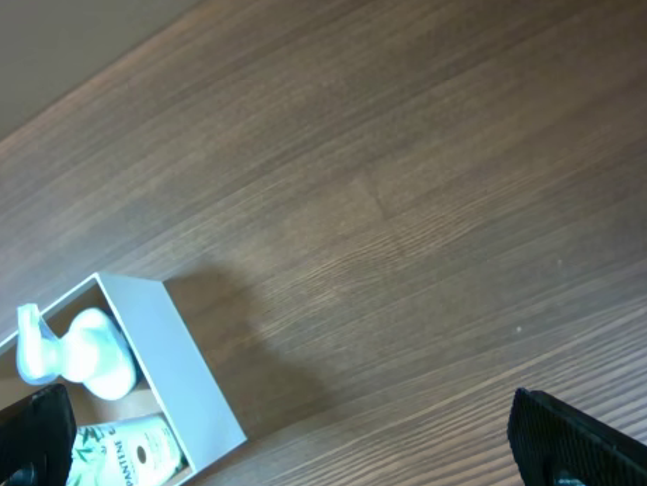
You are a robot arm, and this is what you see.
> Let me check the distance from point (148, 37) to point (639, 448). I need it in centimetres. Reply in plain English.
Roughly 60.4 cm.
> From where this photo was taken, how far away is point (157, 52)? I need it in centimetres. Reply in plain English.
Looks like 53.5 cm.
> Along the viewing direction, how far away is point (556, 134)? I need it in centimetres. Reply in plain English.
It's about 42.1 cm away.
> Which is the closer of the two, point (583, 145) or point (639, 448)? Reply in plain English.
Point (639, 448), I think.
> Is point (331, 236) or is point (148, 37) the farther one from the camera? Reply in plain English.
I think point (148, 37).
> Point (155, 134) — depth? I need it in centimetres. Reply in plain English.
It's 51.5 cm away.
